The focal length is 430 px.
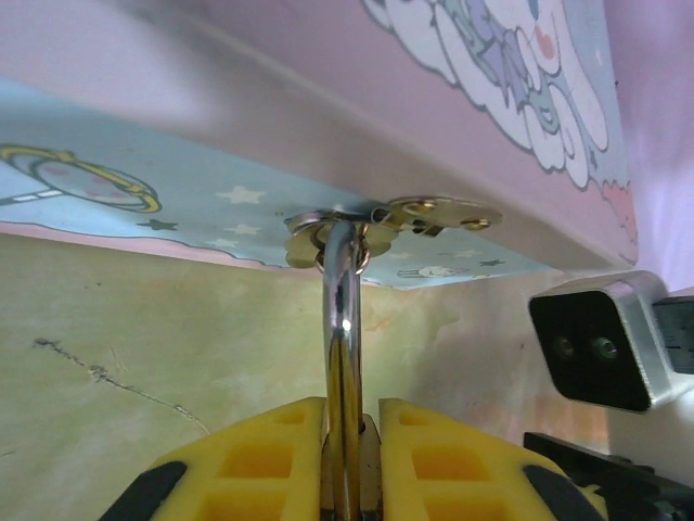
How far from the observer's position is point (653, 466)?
0.15 meters

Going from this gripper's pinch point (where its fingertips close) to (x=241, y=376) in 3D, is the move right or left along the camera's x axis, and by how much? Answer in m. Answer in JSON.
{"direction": "left", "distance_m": 0.028}

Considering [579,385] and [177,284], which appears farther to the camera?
[579,385]

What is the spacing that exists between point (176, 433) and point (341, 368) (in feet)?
0.17

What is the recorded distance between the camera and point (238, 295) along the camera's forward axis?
0.366 feet

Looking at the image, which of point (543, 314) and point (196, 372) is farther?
point (543, 314)

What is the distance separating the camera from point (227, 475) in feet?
0.22

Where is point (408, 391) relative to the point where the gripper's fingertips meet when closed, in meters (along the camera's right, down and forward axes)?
(0.022, 0.019, 0.063)

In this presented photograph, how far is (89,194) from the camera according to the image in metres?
0.06

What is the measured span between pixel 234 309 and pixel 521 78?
0.271 feet

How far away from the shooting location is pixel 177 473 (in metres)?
0.06

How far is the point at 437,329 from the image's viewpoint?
0.18 metres

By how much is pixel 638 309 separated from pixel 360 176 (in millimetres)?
119

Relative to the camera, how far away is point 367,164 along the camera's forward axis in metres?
0.06

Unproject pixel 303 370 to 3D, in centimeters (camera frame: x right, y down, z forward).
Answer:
(-1.3, 3.2, 12.4)

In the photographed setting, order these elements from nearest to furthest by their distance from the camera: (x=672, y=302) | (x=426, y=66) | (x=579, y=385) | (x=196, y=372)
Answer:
(x=426, y=66) → (x=196, y=372) → (x=672, y=302) → (x=579, y=385)

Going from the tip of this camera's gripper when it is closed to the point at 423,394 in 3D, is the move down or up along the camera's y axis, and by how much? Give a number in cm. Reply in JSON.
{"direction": "down", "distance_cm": 2.2}

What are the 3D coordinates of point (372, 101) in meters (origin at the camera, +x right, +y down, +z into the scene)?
(0.003, -0.017, 0.047)

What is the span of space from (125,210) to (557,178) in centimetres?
7.4

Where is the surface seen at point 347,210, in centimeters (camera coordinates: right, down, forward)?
(0.0, -0.8, 7.1)

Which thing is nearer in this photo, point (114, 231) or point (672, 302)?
point (114, 231)

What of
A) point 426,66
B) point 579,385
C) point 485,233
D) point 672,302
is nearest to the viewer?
point 426,66

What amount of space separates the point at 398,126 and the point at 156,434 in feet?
0.27

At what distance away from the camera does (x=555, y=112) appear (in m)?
0.08

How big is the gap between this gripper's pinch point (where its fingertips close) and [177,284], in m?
0.05

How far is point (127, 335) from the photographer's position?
9.1cm

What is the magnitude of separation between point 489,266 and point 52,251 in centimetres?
10.1
